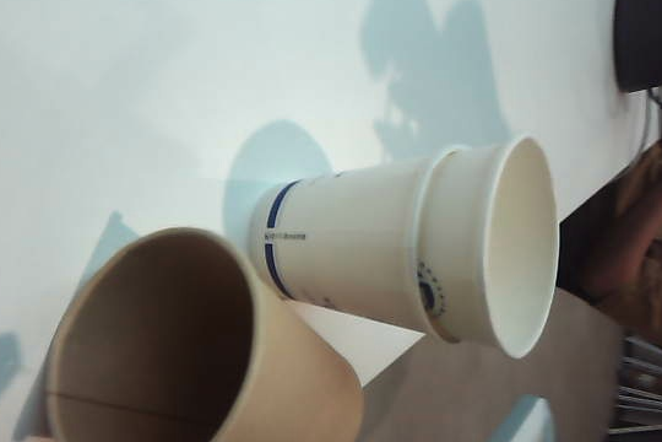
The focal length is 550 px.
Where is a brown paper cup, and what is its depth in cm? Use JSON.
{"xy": [183, 371], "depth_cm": 21.1}
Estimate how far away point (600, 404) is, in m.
4.487
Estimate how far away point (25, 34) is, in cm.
16.3
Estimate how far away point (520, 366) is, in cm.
292.0
